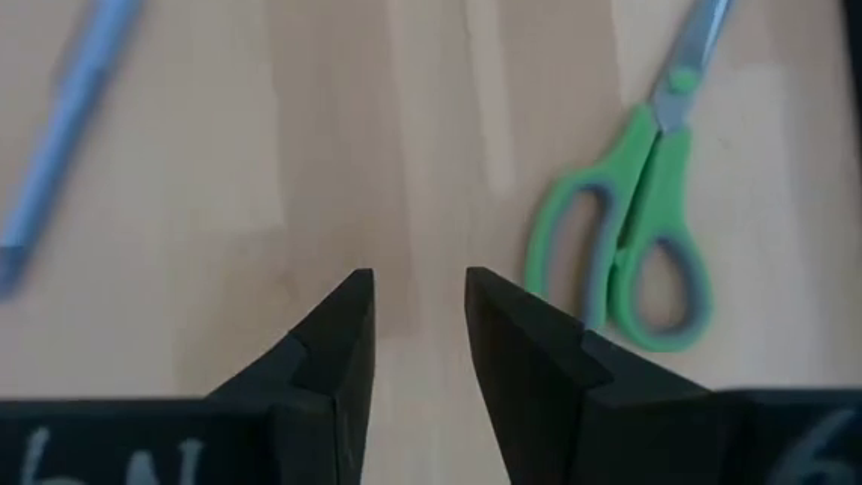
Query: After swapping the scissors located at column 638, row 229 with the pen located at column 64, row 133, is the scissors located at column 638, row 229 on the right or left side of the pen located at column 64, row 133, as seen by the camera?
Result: Left
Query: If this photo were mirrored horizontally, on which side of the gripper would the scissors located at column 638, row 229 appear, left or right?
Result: Left
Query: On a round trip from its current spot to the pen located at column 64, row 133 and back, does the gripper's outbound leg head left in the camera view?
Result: Yes
